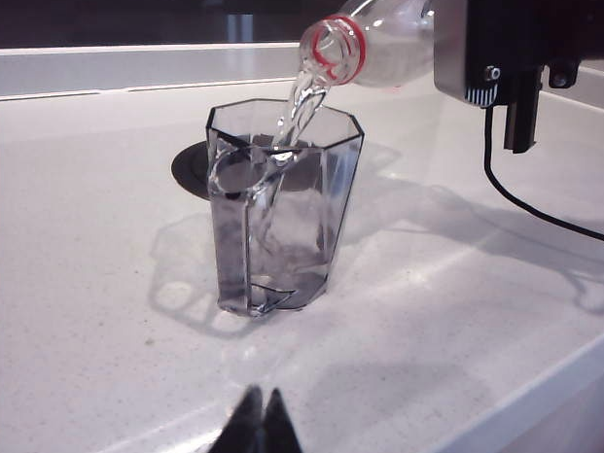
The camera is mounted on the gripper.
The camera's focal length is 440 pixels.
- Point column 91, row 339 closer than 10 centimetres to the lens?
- No
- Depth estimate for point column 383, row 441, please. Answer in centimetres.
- About 18.8 centimetres
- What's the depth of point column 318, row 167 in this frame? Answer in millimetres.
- About 200 millimetres
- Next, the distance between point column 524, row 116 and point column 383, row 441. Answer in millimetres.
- About 220 millimetres
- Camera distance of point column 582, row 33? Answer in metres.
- About 0.233 metres
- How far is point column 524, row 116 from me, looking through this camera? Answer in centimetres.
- About 28.6 centimetres
